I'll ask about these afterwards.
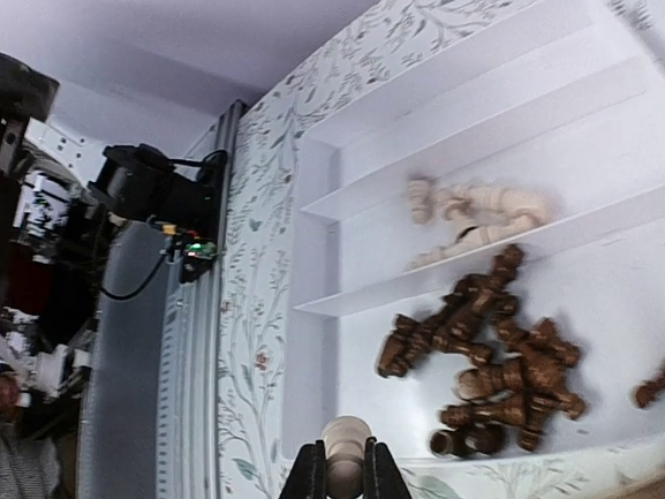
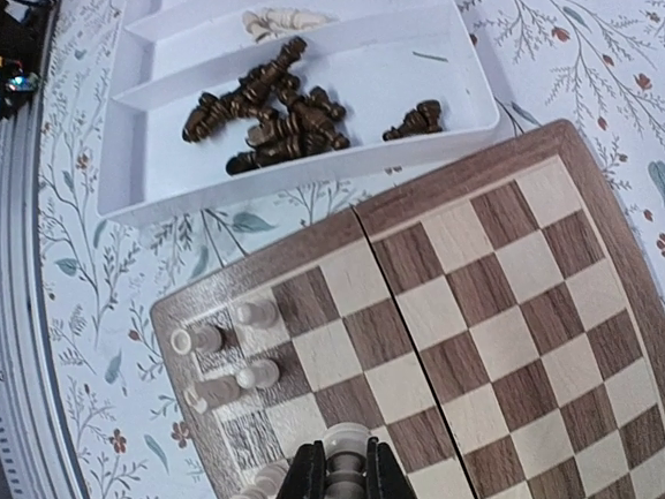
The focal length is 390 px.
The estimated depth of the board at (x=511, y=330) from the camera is 18.5 centimeters.
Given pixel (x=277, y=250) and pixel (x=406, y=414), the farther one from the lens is pixel (x=277, y=250).
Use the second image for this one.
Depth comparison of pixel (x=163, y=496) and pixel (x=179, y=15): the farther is pixel (x=179, y=15).
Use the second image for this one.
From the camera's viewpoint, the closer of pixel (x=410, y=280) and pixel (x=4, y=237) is pixel (x=410, y=280).
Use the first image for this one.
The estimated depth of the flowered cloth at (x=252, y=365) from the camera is 32.6 centimeters.
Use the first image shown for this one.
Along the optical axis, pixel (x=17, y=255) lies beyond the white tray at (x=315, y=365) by 187.9 centimeters.
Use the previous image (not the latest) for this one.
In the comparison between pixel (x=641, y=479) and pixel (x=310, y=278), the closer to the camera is pixel (x=641, y=479).
